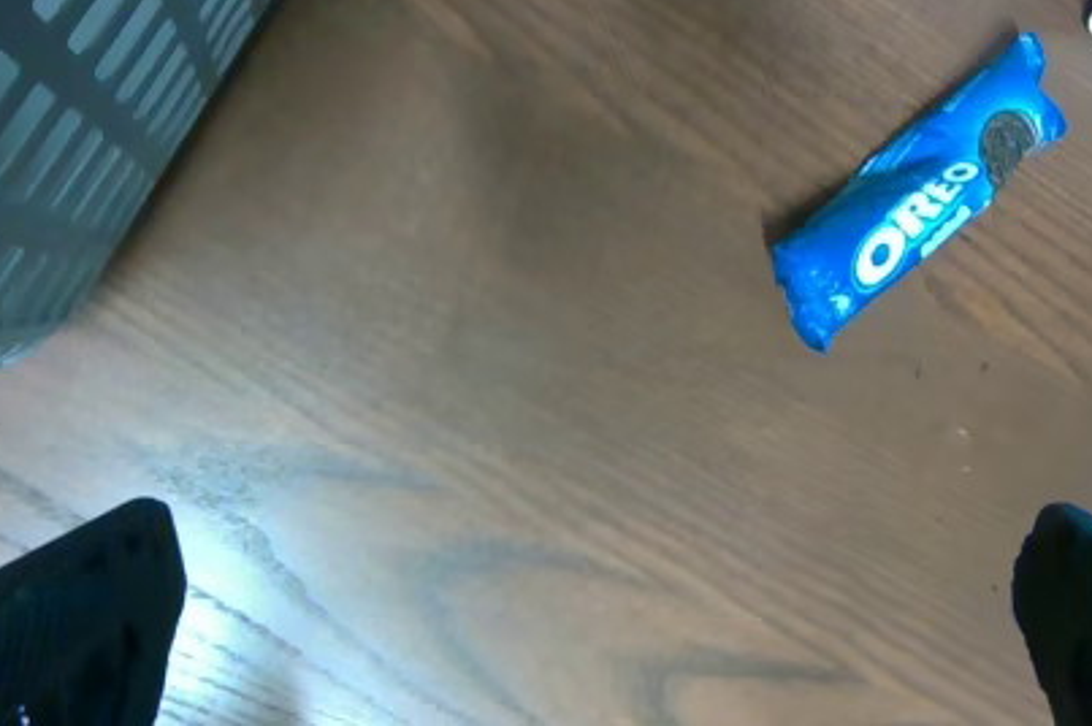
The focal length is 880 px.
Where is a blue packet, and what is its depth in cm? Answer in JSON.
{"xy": [933, 174], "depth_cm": 41.6}
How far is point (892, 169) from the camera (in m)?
0.43
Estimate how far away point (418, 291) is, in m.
0.40
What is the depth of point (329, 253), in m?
0.39
